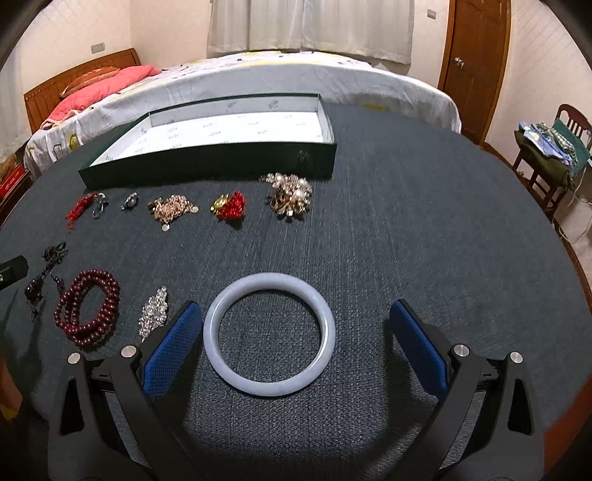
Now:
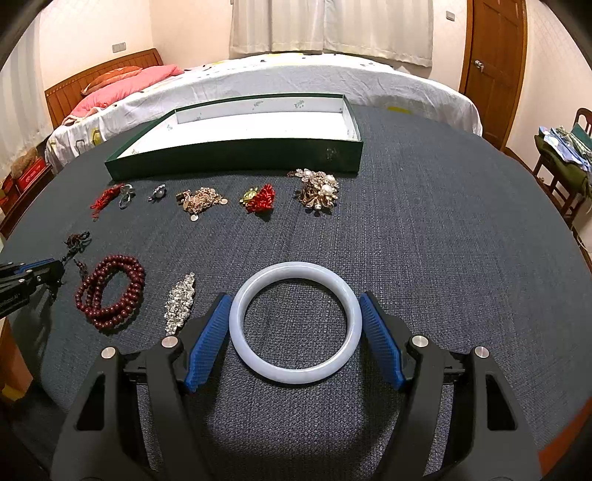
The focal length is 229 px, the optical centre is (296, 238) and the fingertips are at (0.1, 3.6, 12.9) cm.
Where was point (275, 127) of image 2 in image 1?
[248, 129]
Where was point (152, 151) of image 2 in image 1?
[125, 158]
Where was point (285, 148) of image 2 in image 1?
[257, 152]
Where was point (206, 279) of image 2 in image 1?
[179, 293]
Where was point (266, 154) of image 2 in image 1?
[237, 158]
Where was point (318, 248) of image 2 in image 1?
[290, 257]
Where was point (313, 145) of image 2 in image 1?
[285, 149]
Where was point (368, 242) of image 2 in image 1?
[342, 249]
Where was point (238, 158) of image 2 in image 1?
[210, 164]
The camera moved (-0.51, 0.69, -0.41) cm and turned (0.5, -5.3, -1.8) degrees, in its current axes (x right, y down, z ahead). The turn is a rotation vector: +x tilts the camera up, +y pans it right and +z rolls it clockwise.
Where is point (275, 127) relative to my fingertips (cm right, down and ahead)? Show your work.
Match in image 1: (248, 129)
Lens distortion: too large to triangulate
Depth by eye ≈ 30.2 cm
Right of the camera ≈ -2.9 cm
Down from the camera ≈ -16.1 cm
Offset = (right, down, depth) - fingertips = (-2.9, -16.1, 30.2) - (0.1, 3.6, 12.9) = (-3.0, -19.7, 17.3) cm
Between the fingers? no
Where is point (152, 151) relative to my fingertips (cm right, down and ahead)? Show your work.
Match in image 1: (125, 158)
Lens distortion: too large to triangulate
Depth by eye ≈ 20.5 cm
Right of the camera ≈ -16.1 cm
Down from the camera ≈ -9.7 cm
Offset = (right, down, depth) - fingertips = (-16.1, -9.7, 20.5) - (0.1, 3.6, 12.9) = (-16.2, -13.3, 7.6) cm
Between the fingers? no
